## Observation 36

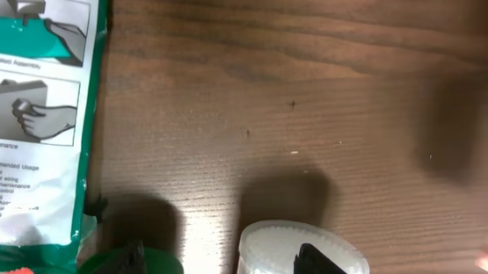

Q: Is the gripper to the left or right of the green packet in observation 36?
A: right
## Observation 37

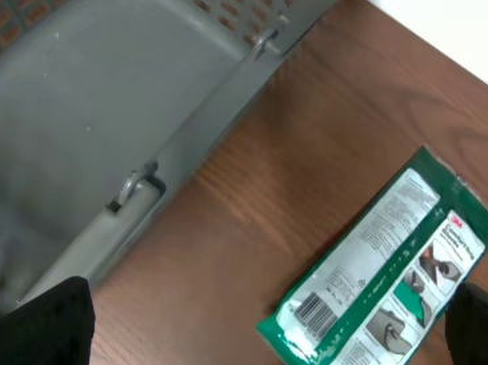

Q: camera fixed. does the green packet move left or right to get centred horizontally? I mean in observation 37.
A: left
